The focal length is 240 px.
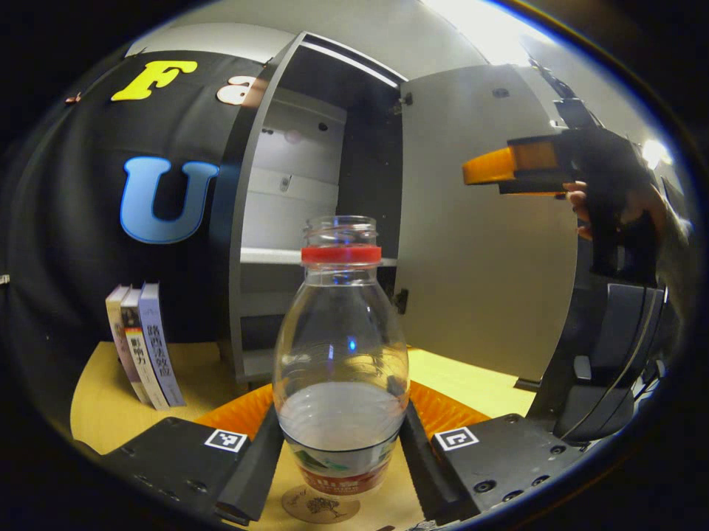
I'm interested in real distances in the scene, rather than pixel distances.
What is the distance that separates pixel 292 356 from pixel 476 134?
1.690ft

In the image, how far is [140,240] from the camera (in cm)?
45.6

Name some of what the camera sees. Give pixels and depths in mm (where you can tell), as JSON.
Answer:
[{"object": "bottle", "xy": [341, 353], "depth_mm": 80}, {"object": "yellow table", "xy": [98, 402]}, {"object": "round coaster", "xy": [315, 507]}]

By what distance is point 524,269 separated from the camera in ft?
1.03

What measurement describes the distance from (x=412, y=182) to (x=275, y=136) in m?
0.42

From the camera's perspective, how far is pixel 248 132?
0.844ft

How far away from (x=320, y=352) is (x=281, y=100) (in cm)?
80.7

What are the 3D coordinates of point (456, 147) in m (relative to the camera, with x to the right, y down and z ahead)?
(0.215, -0.274, 0.399)

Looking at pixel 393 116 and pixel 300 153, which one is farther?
pixel 300 153

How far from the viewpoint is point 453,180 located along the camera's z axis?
0.41m

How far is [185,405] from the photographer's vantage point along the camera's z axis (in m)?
0.30

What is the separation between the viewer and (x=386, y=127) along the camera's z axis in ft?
1.81

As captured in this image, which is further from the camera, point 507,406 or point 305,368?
point 507,406

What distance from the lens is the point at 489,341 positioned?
13.96 inches

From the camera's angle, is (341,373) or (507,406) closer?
(341,373)

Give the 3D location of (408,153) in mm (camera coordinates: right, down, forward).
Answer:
(132, -305, 498)

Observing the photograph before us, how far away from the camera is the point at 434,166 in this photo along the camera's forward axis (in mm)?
445

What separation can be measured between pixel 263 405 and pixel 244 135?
14.78 inches
